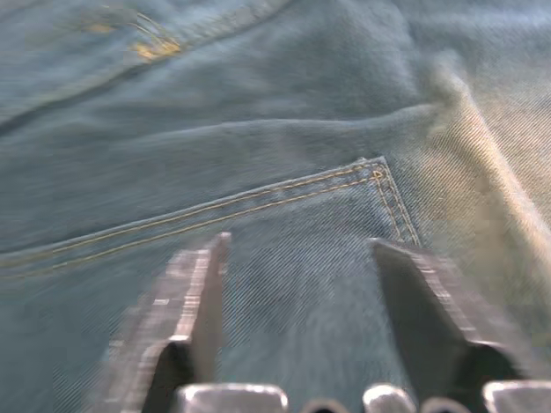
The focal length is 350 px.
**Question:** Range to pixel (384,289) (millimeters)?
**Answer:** About 94 millimeters.

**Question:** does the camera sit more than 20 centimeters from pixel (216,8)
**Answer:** No.

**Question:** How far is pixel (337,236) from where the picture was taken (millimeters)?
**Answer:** About 143 millimeters.

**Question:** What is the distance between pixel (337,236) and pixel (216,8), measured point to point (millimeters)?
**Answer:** About 121 millimeters.

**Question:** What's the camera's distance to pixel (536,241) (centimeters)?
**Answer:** About 13 centimeters.

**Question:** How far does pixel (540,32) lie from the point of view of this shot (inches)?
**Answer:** About 6 inches.

